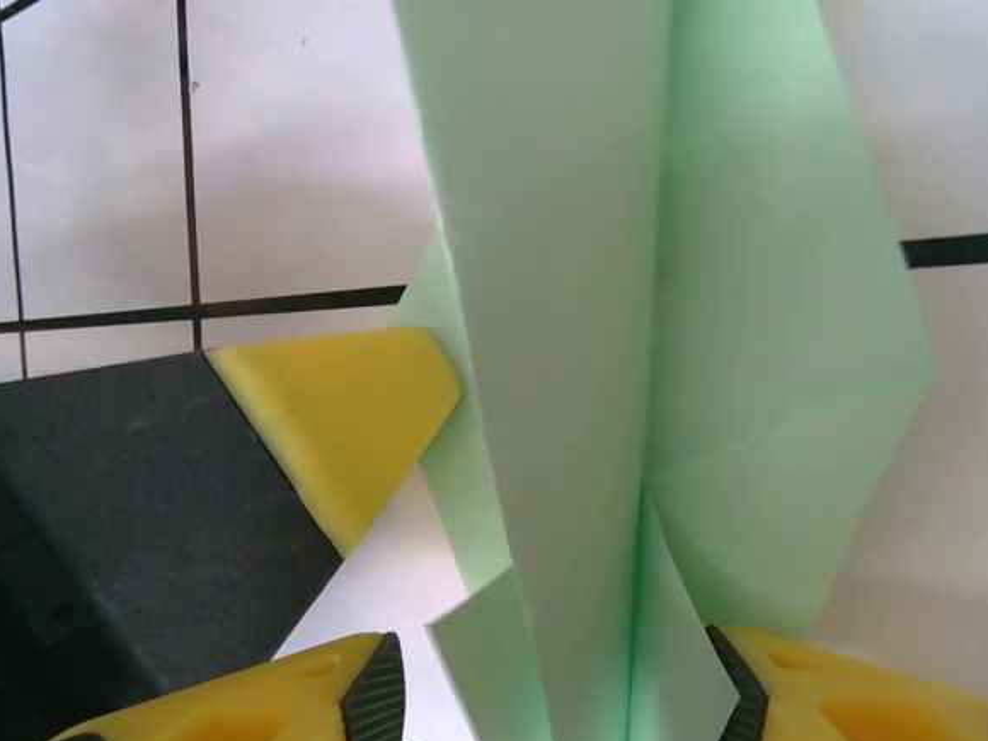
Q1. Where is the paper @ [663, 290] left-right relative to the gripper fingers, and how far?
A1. 18 millimetres to the right

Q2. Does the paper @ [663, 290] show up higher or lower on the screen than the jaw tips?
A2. Higher

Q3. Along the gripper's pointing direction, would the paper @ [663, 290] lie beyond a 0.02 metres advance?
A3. Yes

